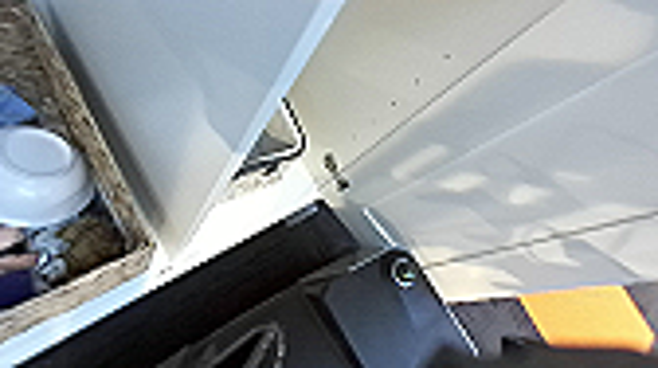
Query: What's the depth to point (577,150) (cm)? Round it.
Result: Its depth is about 47 cm.
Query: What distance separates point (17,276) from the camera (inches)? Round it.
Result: Estimated at 21 in.
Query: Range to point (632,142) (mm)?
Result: 424 mm from the camera.
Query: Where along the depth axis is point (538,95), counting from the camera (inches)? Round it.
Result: Depth: 18 in.
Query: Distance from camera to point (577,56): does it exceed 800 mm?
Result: No.
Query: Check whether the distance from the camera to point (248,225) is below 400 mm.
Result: No.
